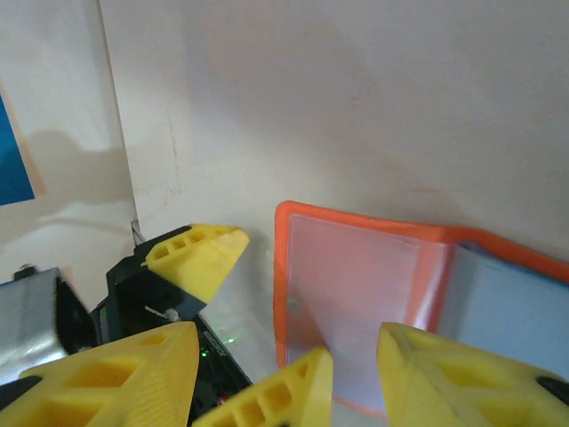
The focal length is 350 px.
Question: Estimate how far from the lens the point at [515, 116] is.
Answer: Looking through the camera, the point at [515, 116] is about 10.4 cm away.

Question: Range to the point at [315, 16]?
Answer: The point at [315, 16] is at a depth of 15.6 cm.

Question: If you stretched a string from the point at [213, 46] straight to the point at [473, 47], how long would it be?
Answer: Going straight from the point at [213, 46] to the point at [473, 47] covers 17.7 cm.

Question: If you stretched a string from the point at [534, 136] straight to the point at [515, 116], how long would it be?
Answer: Straight-line distance, the point at [534, 136] to the point at [515, 116]: 0.8 cm.

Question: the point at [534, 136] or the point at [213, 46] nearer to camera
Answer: Comparing how far the point at [534, 136] and the point at [213, 46] are from the camera, the nearer is the point at [534, 136].

